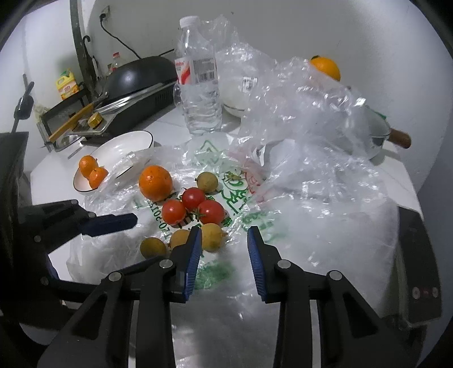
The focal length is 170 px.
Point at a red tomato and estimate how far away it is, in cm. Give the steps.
Position in the image: (173, 210)
Edges: (166, 201), (180, 222)
Size in the image = sqrt((180 - 166)^2 + (222 - 201)^2) = 25 px
Actual size ≈ 2.7 cm
Depth = focal length * actual size / size in the image = 170 * 2.7 / 25 = 18.4 cm
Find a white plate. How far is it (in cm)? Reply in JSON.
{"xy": [113, 150], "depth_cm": 32.3}
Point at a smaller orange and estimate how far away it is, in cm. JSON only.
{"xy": [98, 174], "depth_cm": 22.0}
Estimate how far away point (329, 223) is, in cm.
13.4
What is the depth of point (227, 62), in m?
0.295
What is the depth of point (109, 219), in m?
0.137
